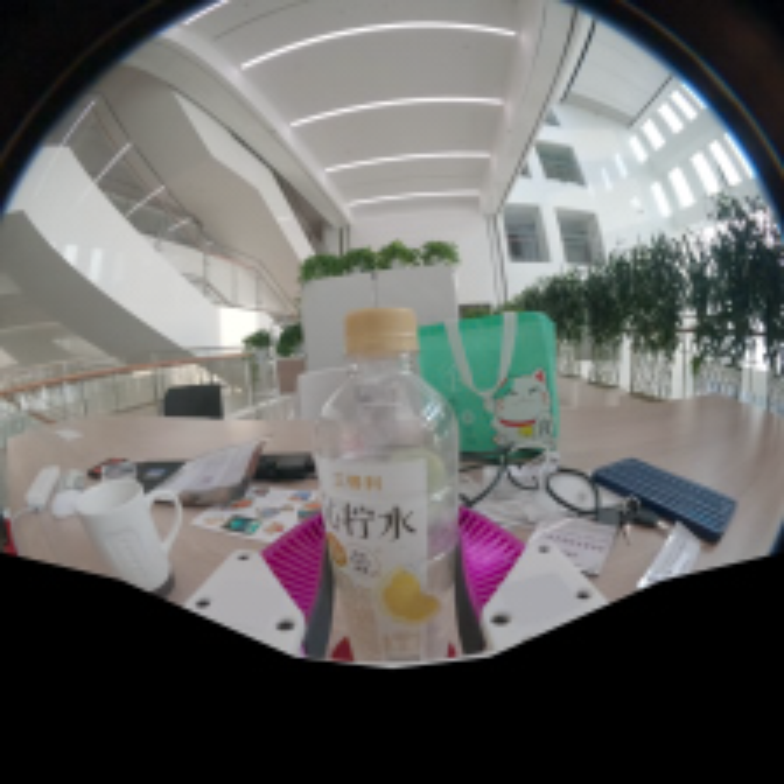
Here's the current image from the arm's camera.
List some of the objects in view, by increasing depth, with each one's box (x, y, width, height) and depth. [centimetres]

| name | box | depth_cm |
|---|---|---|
| white paper | [536, 518, 84, 60] | 22.9 |
| sticker sheet | [192, 486, 130, 56] | 38.1 |
| green tote bag | [420, 312, 140, 140] | 49.2 |
| black chair | [161, 385, 63, 35] | 144.0 |
| green potted plant | [584, 252, 46, 133] | 271.8 |
| green potted plant | [420, 242, 38, 24] | 291.5 |
| green potted plant | [378, 242, 42, 28] | 297.4 |
| green potted plant | [343, 248, 35, 25] | 301.2 |
| green potted plant | [298, 256, 48, 28] | 302.7 |
| green potted plant | [242, 329, 34, 67] | 326.4 |
| green potted plant | [276, 322, 28, 35] | 329.4 |

